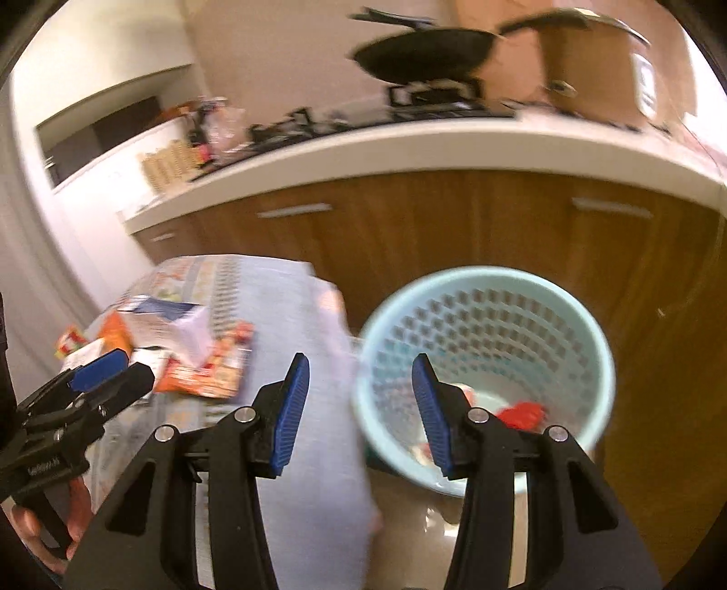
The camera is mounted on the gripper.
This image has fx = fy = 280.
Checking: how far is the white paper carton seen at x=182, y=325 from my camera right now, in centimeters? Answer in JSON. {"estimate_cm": 21.4}
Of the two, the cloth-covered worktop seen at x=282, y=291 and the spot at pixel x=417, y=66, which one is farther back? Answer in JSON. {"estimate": "spot at pixel x=417, y=66"}
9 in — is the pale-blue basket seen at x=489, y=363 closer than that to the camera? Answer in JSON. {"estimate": false}
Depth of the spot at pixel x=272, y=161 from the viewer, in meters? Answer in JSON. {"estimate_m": 0.378}
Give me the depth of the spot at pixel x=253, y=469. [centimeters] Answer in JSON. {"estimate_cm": 6.1}
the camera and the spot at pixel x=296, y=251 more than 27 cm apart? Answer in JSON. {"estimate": true}
